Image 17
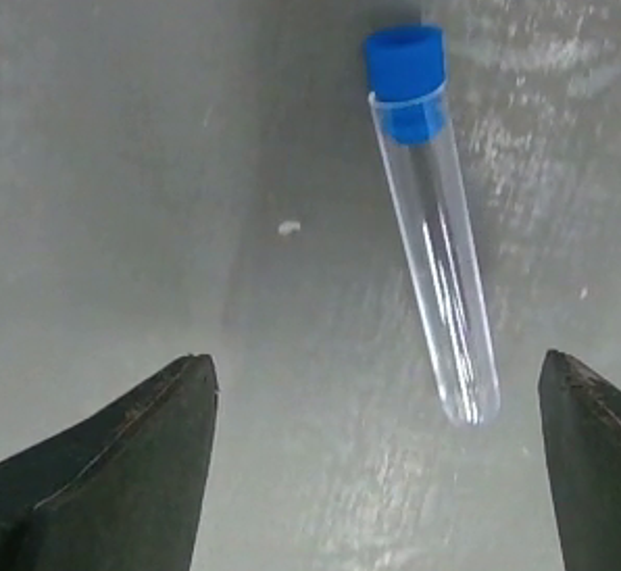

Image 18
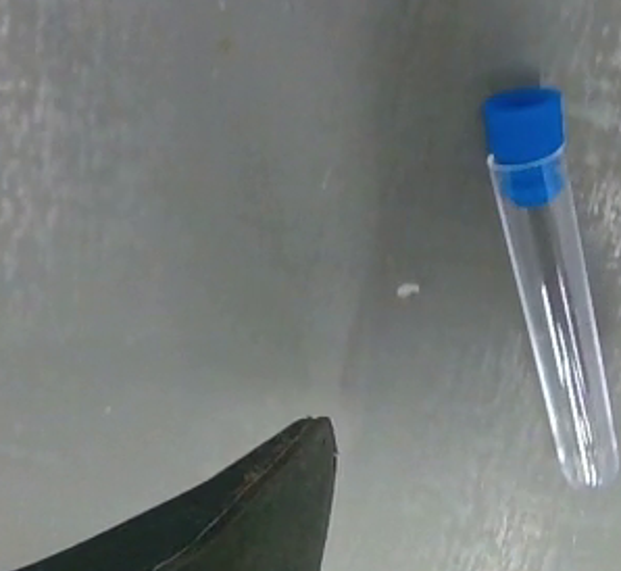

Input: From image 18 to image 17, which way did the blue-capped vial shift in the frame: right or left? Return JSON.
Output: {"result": "left"}
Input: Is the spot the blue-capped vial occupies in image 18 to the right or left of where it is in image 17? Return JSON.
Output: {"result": "right"}
